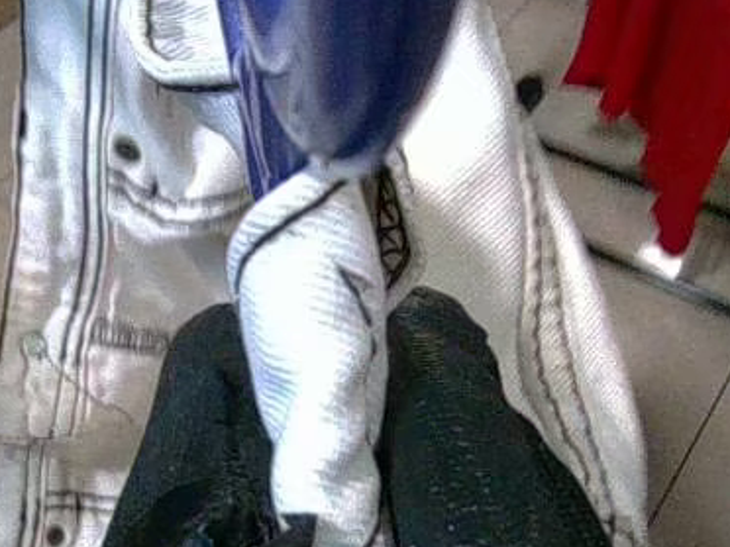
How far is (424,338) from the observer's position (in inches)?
3.04

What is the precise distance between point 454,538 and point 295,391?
0.02 meters

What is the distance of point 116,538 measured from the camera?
0.203 ft

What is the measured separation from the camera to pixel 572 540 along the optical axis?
0.06m

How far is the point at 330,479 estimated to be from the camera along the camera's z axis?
6.1cm

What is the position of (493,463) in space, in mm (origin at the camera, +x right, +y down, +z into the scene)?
(10, 15, 63)

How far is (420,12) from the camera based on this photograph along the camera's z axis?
80mm

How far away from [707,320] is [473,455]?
104.7cm

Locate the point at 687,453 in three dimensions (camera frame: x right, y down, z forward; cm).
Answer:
(36.0, 20.3, 92.7)

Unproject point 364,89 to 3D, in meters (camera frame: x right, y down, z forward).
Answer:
(0.000, -0.018, 0.078)

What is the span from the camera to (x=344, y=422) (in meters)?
0.06

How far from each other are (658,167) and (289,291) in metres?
0.92

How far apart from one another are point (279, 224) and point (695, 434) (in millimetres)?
974

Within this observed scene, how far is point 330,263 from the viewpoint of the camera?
0.06m

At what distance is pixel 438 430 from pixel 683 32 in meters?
0.83

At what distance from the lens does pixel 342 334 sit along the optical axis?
61 mm

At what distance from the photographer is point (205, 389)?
0.07 meters
